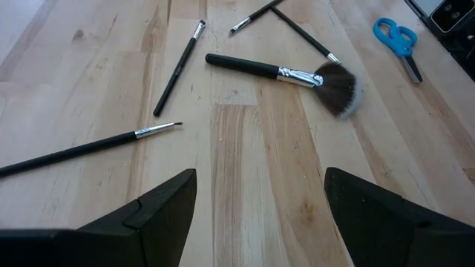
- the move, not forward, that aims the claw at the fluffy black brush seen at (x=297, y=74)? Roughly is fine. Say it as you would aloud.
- Right by forty-four millimetres / up by thirty-two millimetres
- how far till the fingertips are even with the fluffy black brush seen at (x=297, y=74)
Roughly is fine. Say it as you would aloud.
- One hundred thirty-seven millimetres
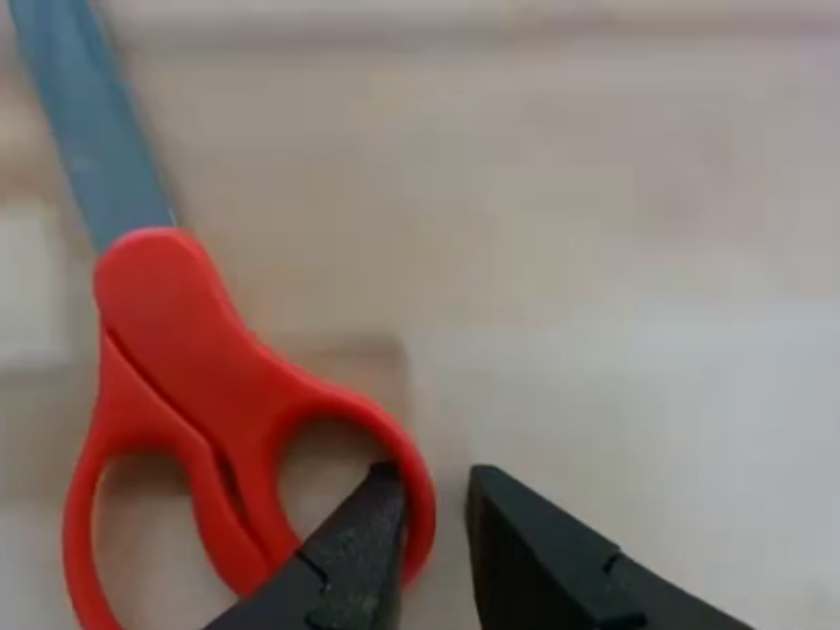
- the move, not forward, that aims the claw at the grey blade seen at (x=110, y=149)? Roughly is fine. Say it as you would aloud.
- Left by fifty-one millimetres / up by fifty-three millimetres
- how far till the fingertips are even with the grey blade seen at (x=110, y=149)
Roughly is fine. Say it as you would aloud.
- Twelve millimetres
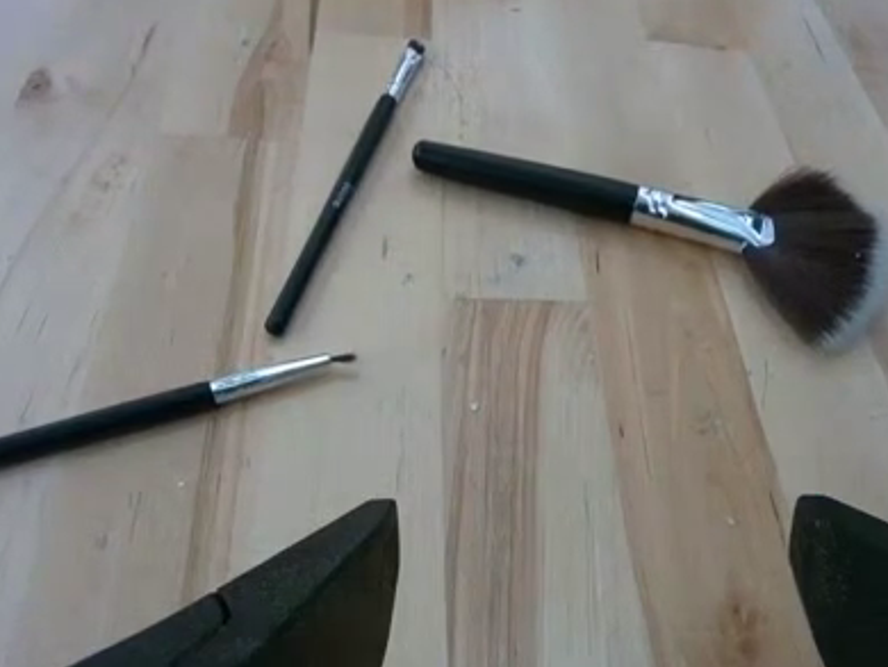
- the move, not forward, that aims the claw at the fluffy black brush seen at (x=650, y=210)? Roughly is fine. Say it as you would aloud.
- Right by twenty-six millimetres / up by thirty-three millimetres
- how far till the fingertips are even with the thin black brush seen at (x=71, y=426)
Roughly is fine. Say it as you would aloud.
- Fifty-seven millimetres
